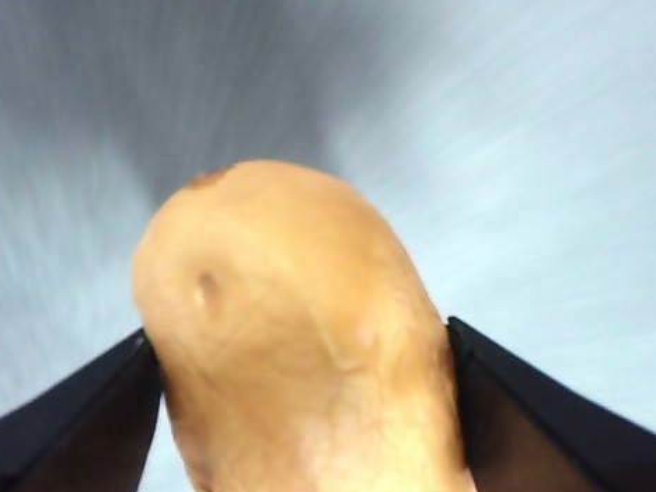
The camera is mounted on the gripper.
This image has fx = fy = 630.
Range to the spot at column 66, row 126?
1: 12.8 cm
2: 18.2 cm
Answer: 2
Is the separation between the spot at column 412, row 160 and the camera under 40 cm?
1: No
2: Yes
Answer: 2
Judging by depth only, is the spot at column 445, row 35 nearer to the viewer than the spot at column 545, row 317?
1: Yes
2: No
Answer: 1
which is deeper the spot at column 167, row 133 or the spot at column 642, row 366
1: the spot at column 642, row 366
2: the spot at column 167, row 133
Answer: 1
